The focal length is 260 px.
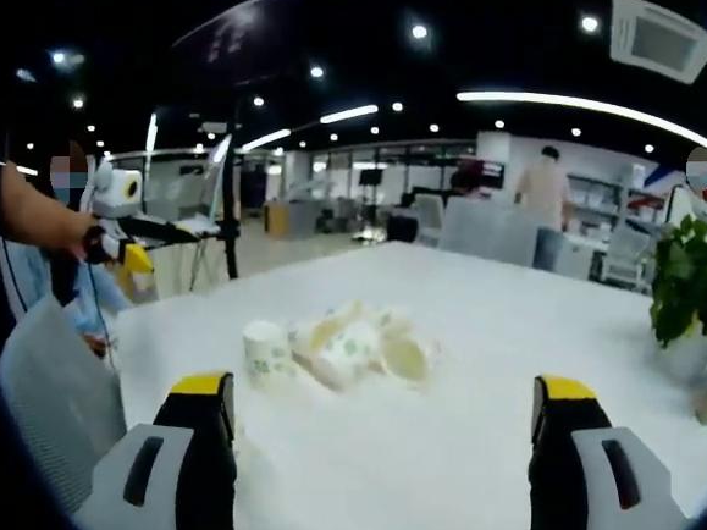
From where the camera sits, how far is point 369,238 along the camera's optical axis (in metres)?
5.198

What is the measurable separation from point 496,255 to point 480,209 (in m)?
0.228

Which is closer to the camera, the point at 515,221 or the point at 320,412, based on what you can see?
the point at 320,412

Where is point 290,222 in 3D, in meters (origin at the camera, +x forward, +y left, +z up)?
(5.284, 1.339, 0.875)

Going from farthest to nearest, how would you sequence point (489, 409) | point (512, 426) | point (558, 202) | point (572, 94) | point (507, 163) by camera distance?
point (507, 163) > point (572, 94) > point (558, 202) > point (489, 409) > point (512, 426)

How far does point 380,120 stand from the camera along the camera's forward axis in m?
5.283

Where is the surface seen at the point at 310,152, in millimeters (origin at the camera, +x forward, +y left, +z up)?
(5690, 1059, 2663)

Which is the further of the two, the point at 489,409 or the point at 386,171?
the point at 386,171

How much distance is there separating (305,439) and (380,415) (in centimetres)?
9.0

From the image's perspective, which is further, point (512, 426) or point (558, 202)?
point (558, 202)

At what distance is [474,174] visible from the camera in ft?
8.694

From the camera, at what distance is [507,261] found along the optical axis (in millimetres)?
965

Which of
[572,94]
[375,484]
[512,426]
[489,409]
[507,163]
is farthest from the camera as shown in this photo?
[507,163]

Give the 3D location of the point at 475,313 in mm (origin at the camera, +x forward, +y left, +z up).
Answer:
(519, -267, -108)

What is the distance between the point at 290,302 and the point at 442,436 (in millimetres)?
428

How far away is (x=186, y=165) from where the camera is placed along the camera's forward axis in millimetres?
5049

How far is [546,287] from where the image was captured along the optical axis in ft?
2.178

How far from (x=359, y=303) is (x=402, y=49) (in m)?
3.308

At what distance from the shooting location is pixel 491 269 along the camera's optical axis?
2.813ft

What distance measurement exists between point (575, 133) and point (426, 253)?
4667 mm

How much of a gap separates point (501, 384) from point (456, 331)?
161 mm

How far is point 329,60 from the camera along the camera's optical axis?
2678 mm

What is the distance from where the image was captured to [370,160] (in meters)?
5.693
